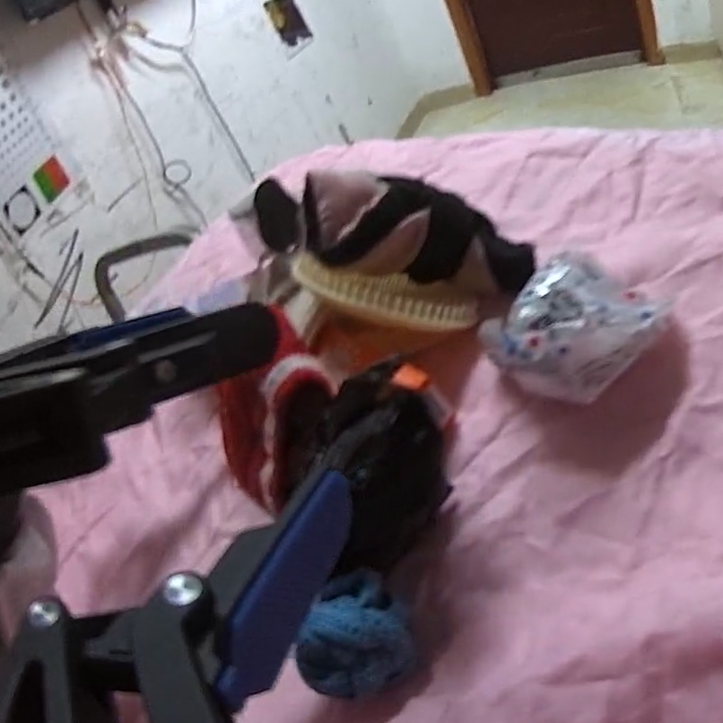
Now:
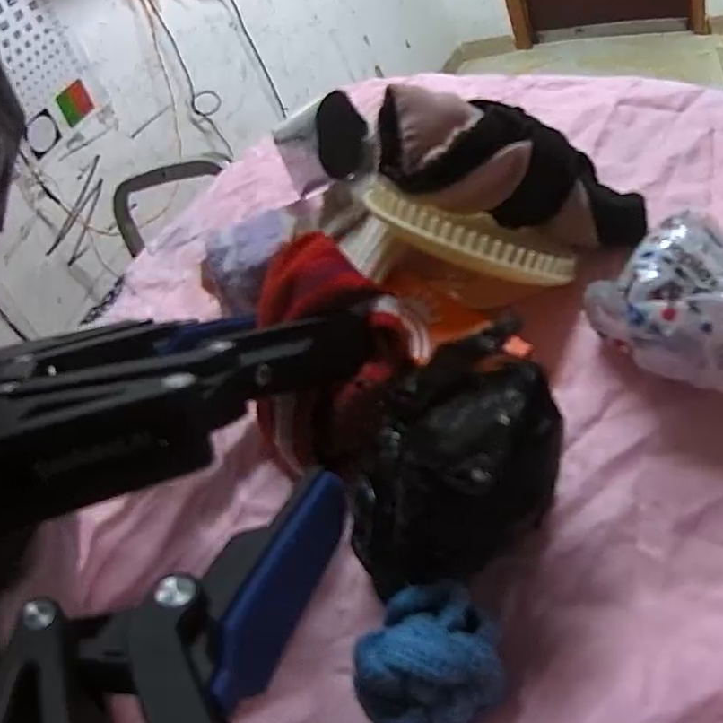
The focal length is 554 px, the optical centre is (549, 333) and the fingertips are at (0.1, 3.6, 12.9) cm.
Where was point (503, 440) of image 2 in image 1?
[380, 452]
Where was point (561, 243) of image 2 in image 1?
[465, 292]
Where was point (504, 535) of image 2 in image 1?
[401, 530]
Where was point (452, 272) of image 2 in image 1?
[372, 327]
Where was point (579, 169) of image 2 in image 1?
[475, 227]
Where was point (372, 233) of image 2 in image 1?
[304, 301]
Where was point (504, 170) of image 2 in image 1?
[407, 238]
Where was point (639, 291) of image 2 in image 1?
[518, 326]
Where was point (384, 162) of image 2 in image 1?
[309, 240]
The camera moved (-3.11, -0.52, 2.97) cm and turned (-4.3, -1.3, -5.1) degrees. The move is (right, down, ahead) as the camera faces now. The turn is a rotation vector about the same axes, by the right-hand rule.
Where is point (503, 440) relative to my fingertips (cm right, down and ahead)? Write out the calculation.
Same point in image 1: (380, 452)
Lens distortion: too large to triangulate
Depth by eye ≈ 10.2 cm
Right of the camera = (x − centre x) × depth / focal length = (503 − 549) × 10.2 / 554 = -0.8 cm
Down from the camera = (y − centre y) × depth / focal length = (440 − 333) × 10.2 / 554 = 2.0 cm
From the fingertips = (right, down, depth) − fingertips = (-0.8, 2.0, 10.2) − (0.1, 3.6, 12.9) = (-0.9, -1.6, -2.7) cm
Would closing now pinch that exact spot? no
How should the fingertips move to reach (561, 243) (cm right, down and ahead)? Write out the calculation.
Same point in image 1: (465, 292)
Lens distortion: small
Corrected for the turn = (465, 292) rotated by (4.3, 1.3, 5.1) degrees = (483, 243)
Disparity in x = 483 − 561 = -78 px
Pixels from centre = 483 − 549 = -66 px
Depth = (focal length × move right − pixels from centre × move ahead) / disparity = (554 × (-3.11) − (-66) × 2.97) / (-78) = (-1722.94 − (-196.02)) / (-78) = -1526.92 / (-78) = 19.6 cm
Right of the camera = (x − centre x) × depth / focal length = (561 − 549) × 19.6 / 554 = 0.4 cm
Down from the camera = (y − centre y) × depth / focal length = (243 − 333) × 19.6 / 554 = -3.2 cm
From the fingertips = (right, down, depth) − fingertips = (0.4, -3.2, 19.6) − (0.1, 3.6, 12.9) = (0.3, -6.8, 6.7) cm
Would closing now pinch that exact spot? no
